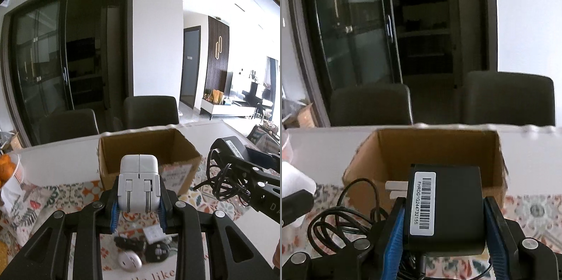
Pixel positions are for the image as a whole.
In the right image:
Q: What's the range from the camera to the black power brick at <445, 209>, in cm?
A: 11.0
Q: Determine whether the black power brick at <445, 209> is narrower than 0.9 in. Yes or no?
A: No.
